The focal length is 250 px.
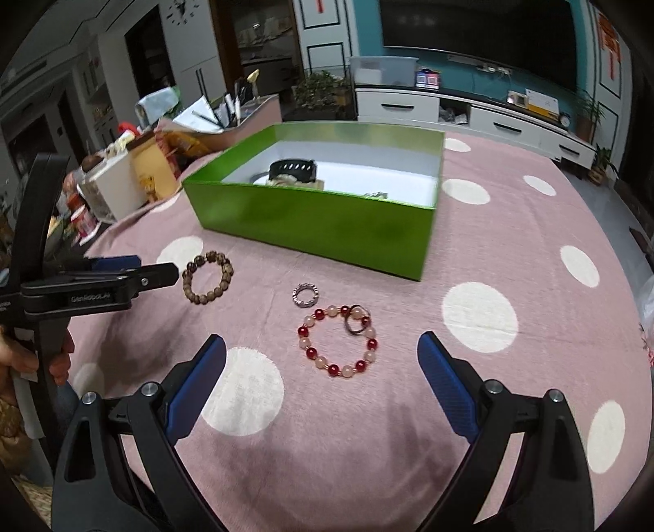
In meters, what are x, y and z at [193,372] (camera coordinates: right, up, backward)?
(-0.049, -0.040, -0.079)

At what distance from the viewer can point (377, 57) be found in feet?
4.145

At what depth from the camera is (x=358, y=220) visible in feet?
0.620

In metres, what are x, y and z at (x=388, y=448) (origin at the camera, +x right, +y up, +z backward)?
(0.040, -0.112, -0.121)

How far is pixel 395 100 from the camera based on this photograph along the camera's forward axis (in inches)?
57.09

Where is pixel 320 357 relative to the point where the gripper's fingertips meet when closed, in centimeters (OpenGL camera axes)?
(-0.3, -2.8, -3.9)

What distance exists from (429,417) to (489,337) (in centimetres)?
8.0

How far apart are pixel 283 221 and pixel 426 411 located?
194 mm

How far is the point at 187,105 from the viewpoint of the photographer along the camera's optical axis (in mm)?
2286

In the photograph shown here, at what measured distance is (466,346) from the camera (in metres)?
0.160

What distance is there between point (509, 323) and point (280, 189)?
22.3 cm

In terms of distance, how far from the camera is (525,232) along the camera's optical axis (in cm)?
23.3

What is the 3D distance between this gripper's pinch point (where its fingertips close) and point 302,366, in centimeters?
5.5

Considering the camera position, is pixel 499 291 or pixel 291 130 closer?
pixel 499 291

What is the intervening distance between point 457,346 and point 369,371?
0.069m

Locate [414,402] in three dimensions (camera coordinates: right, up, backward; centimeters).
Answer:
(5.9, -8.9, -14.0)

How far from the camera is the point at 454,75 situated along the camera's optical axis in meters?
1.347

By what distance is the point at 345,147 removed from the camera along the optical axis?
1.163 feet

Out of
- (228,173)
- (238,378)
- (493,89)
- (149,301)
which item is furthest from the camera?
(493,89)

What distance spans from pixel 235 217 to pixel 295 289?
10.7 centimetres

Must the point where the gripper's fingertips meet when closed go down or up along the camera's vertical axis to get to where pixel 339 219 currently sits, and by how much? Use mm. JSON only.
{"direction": "up", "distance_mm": 72}

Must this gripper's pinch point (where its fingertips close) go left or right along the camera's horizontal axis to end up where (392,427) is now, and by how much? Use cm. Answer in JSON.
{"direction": "right", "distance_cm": 4.2}

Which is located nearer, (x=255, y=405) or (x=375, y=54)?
(x=255, y=405)

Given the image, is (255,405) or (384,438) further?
(255,405)

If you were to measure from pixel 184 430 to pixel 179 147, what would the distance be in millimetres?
564

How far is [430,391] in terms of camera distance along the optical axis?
0.468 feet

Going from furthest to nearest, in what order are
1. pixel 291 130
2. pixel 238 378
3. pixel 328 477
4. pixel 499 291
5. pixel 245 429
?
pixel 291 130 > pixel 499 291 > pixel 238 378 > pixel 245 429 > pixel 328 477
